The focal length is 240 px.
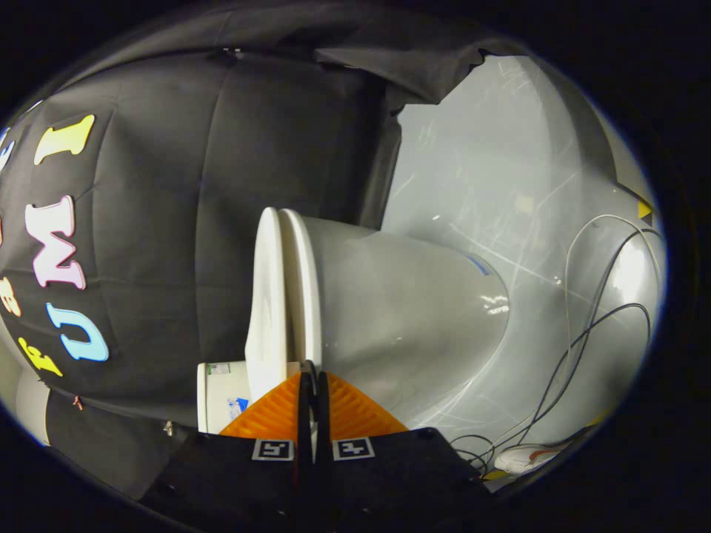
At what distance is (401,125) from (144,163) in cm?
81.2

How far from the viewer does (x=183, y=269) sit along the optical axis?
0.588 m

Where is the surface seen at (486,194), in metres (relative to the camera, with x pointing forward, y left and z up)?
(0.434, -0.281, 0.171)

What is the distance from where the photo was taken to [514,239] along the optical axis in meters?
0.372

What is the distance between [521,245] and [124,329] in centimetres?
115.4

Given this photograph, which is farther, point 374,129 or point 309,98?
point 374,129

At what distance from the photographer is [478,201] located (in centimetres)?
45.2

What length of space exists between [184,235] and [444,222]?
688 millimetres

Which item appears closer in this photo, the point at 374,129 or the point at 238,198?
the point at 238,198

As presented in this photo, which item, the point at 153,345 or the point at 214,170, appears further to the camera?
the point at 153,345

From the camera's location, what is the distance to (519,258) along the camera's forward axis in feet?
1.179

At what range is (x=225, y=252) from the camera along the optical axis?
63.4 centimetres

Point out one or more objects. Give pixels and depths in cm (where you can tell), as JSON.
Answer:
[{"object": "seat", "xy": [303, 289]}, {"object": "grey-white bowl", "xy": [404, 311]}, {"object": "white tank", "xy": [221, 395]}, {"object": "white shoe", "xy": [527, 457]}, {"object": "glossy grey floor", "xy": [486, 192], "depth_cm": 43.5}, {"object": "black cloth wall", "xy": [168, 221], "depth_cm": 52.3}]

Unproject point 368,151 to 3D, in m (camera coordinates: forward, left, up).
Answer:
(0.709, -0.057, 0.427)

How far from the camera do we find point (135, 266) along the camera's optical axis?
1.674 feet

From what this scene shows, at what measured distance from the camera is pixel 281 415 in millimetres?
85

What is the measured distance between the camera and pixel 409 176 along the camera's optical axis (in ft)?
2.138

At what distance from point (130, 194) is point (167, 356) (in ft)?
2.218
